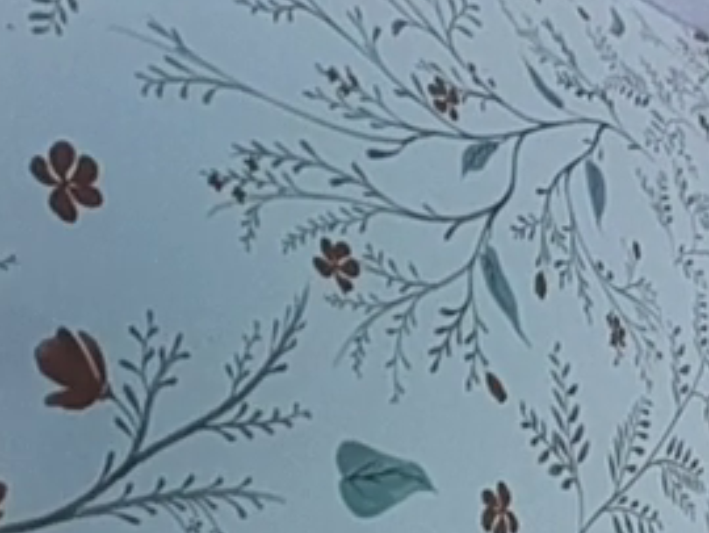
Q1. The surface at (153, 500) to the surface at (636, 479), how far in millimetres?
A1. Around 190 mm

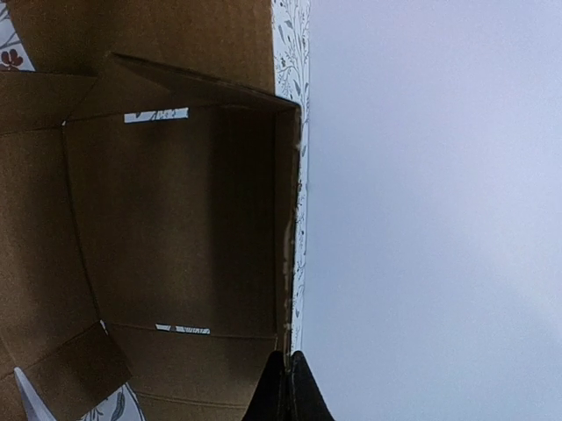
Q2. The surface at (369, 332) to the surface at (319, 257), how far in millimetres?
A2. Around 167 mm

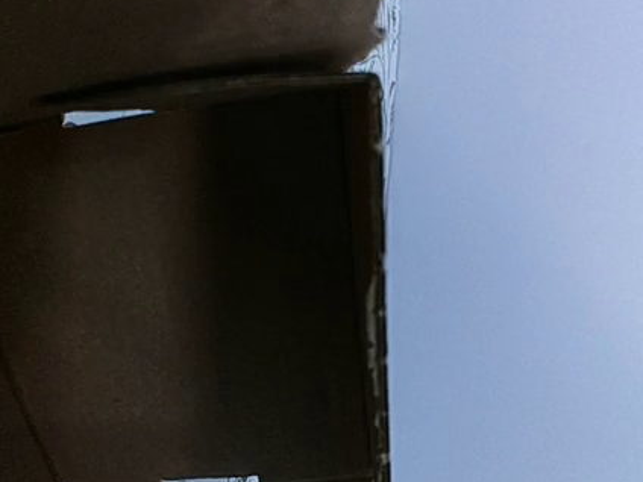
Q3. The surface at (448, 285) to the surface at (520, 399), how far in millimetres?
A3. Around 146 mm

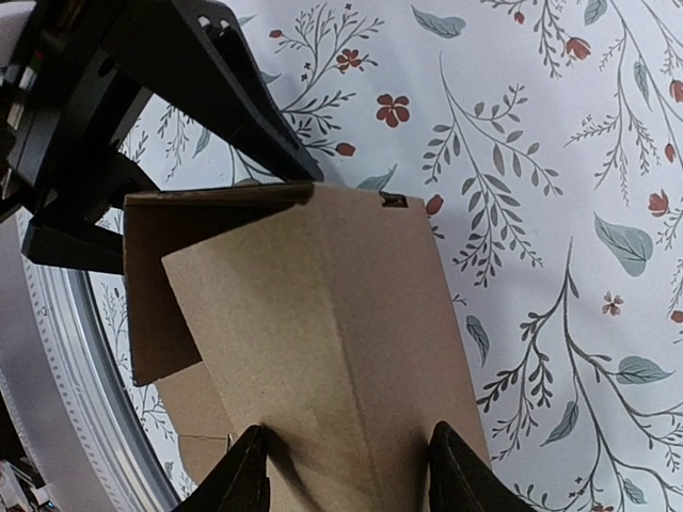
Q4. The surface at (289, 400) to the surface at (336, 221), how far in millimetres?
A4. Around 43 mm

